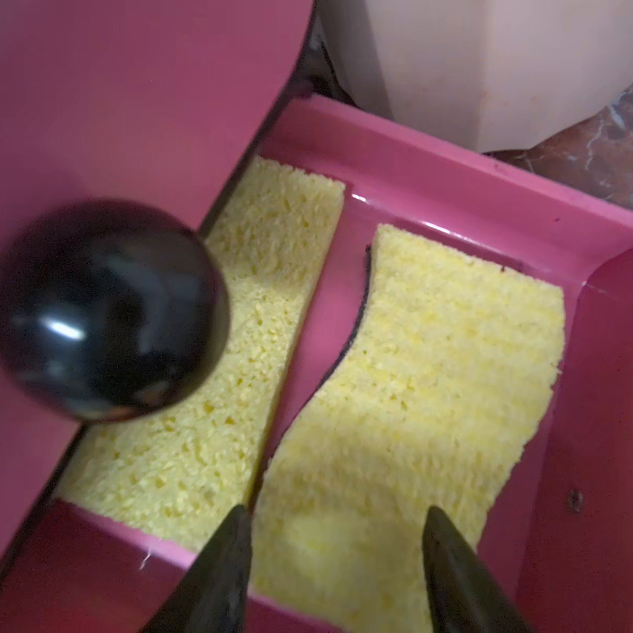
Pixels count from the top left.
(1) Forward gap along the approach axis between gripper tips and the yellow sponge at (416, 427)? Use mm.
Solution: Something like 18 millimeters.
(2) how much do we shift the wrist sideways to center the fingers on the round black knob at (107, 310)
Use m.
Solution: 0.028 meters left, roughly.
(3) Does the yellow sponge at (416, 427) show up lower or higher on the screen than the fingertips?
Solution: The yellow sponge at (416, 427) is higher in the image.
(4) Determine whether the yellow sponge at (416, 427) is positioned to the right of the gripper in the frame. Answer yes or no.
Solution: Yes.
